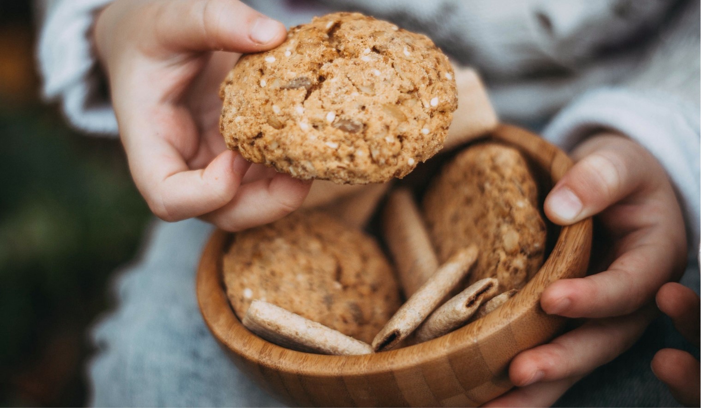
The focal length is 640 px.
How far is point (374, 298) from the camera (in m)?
0.250
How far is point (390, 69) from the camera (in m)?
0.199
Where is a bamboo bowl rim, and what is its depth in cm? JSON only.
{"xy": [415, 352], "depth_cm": 19.3}
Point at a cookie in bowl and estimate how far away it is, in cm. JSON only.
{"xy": [313, 273], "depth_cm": 24.7}
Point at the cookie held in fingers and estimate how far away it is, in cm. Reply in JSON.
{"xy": [340, 101], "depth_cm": 19.3}
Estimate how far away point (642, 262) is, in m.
0.223
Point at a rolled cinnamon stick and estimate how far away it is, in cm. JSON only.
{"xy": [299, 332], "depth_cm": 20.9}
